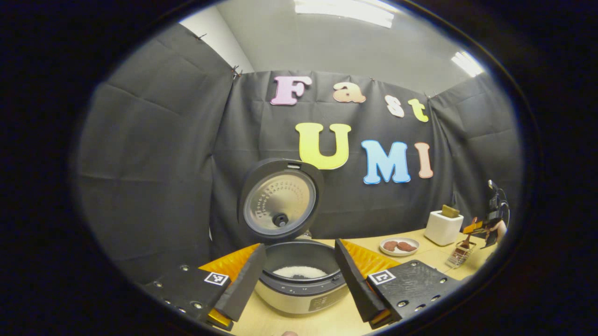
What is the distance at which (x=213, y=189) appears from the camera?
0.767 meters

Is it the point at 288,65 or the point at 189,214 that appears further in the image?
the point at 288,65

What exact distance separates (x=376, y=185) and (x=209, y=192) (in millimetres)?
1009

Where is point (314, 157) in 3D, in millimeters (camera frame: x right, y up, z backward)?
(97, 90, -877)

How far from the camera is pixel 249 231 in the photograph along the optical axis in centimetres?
33.6

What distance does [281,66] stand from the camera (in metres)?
1.907

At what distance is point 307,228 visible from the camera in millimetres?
455

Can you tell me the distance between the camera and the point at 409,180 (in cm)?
86.0

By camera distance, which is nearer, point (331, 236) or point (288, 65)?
point (331, 236)

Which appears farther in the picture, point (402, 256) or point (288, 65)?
point (288, 65)

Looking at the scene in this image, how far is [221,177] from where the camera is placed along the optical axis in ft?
2.637

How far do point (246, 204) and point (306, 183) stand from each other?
0.586 feet

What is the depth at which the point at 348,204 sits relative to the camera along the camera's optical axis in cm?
85.5

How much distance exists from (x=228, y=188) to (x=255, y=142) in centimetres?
35.5

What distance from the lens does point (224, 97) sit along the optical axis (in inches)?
34.94

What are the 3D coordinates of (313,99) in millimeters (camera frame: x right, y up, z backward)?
(105, 570, -946)

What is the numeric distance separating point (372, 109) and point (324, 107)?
36.4 cm
